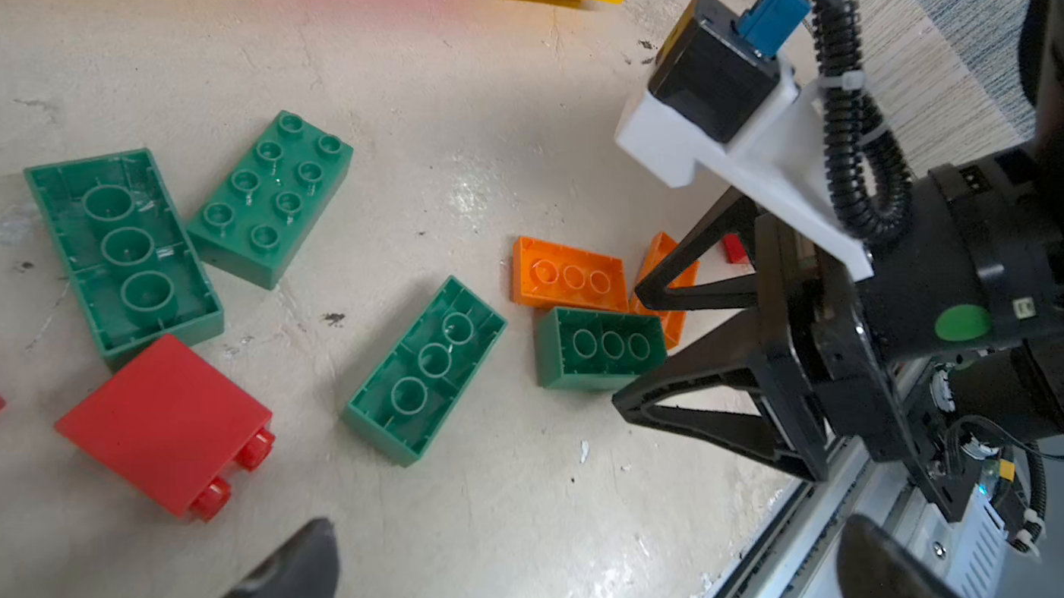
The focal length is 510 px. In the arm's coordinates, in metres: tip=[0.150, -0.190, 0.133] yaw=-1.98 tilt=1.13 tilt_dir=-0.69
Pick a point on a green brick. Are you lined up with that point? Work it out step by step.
Green brick: pixel (137, 275)
Going straight down, the gripper lands at: (405, 576)
Error right in the picture ≈ -0.104 m
Error up in the picture ≈ 0.074 m
Picture right, in the arm's axes = (cos(yaw), sin(yaw)) = (cos(-1.98), sin(-1.98)) = (-0.398, -0.917)
Picture up, in the arm's axes = (-sin(yaw), cos(yaw)) = (0.917, -0.398)
Move = error right * picture right + error up * picture up = -0.104 * (-0.398, -0.917) + 0.074 * (0.917, -0.398) = (0.109, 0.066) m
Target = tip + move = (0.150, -0.190) + (0.109, 0.066) = (0.259, -0.124) m
Length of the move = sqrt(0.109^2 + 0.066^2) = 0.127 m
Lined up (within 0.02 m)? 0.127 >= 0.02, so no
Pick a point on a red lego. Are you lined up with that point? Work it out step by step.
Red lego: pixel (167, 424)
Going straight down, the gripper lands at: (405, 576)
Error right in the picture ≈ -0.080 m
Error up in the picture ≈ 0.032 m
Picture right, in the arm's axes = (cos(yaw), sin(yaw)) = (cos(-1.98), sin(-1.98)) = (-0.398, -0.917)
Picture up, in the arm's axes = (-sin(yaw), cos(yaw)) = (0.917, -0.398)
Move = error right * picture right + error up * picture up = -0.080 * (-0.398, -0.917) + 0.032 * (0.917, -0.398) = (0.061, 0.061) m
Target = tip + move = (0.150, -0.190) + (0.061, 0.061) = (0.211, -0.129) m
Length of the move = sqrt(0.061^2 + 0.061^2) = 0.086 m
Lined up (within 0.02 m)? 0.086 >= 0.02, so no
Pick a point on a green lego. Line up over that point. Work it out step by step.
Green lego: pixel (410, 392)
Going straight down, the gripper lands at: (405, 576)
Error right in the picture ≈ -0.013 m
Error up in the picture ≈ 0.055 m
Picture right, in the arm's axes = (cos(yaw), sin(yaw)) = (cos(-1.98), sin(-1.98)) = (-0.398, -0.917)
Picture up, in the arm's axes = (-sin(yaw), cos(yaw)) = (0.917, -0.398)
Move = error right * picture right + error up * picture up = -0.013 * (-0.398, -0.917) + 0.055 * (0.917, -0.398) = (0.056, -0.010) m
Target = tip + move = (0.150, -0.190) + (0.056, -0.010) = (0.206, -0.200) m
Length of the move = sqrt(0.056^2 + (-0.010)^2) = 0.057 m
Already lined up (within 0.02 m)? 0.057 >= 0.02, so no
